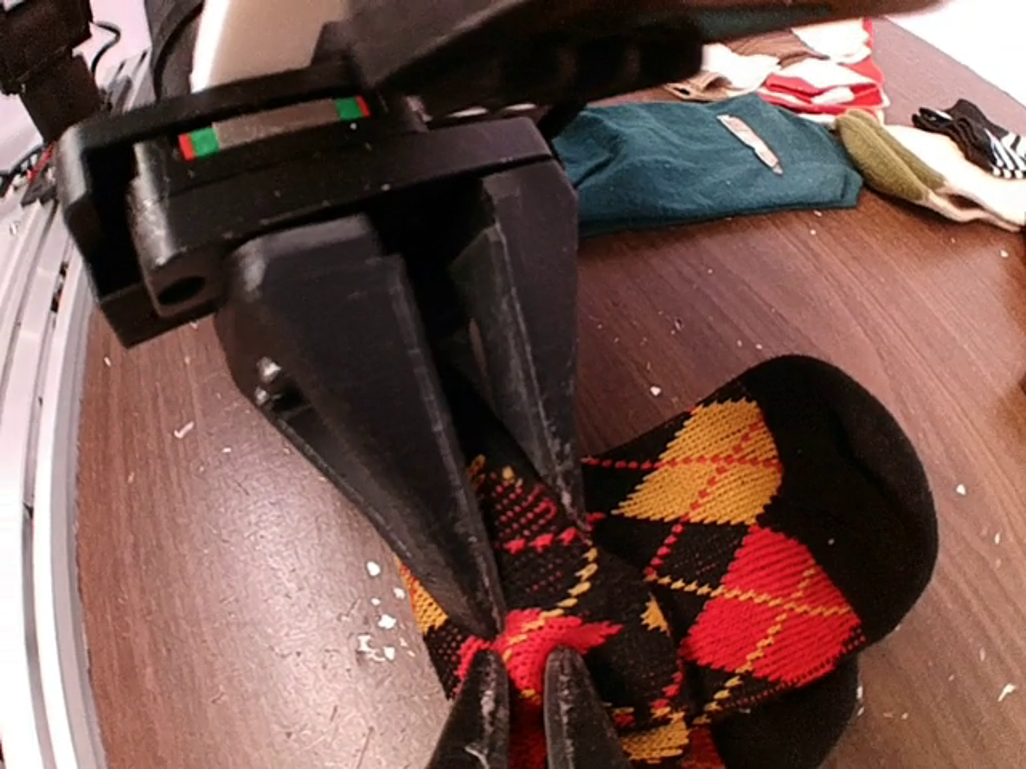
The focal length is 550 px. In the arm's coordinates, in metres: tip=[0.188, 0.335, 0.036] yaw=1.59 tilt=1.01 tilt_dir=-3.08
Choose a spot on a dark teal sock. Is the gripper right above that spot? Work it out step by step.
Dark teal sock: pixel (706, 161)
Going straight down, the gripper lands at: (530, 673)
Gap right in the picture ≈ 0.079 m
Gap up in the picture ≈ 0.193 m
Picture right, in the arm's axes = (cos(yaw), sin(yaw)) = (cos(1.59), sin(1.59)) = (-0.019, 1.000)
Picture up, in the arm's axes = (-sin(yaw), cos(yaw)) = (-1.000, -0.019)
Move = gap right * picture right + gap up * picture up = 0.079 * (-0.019, 1.000) + 0.193 * (-1.000, -0.019) = (-0.195, 0.075) m
Goal = tip + move = (0.188, 0.335) + (-0.195, 0.075) = (-0.007, 0.410) m
Length of the move = sqrt((-0.195)^2 + 0.075^2) = 0.209 m
Lined up (within 0.02 m)? 0.209 >= 0.02, so no
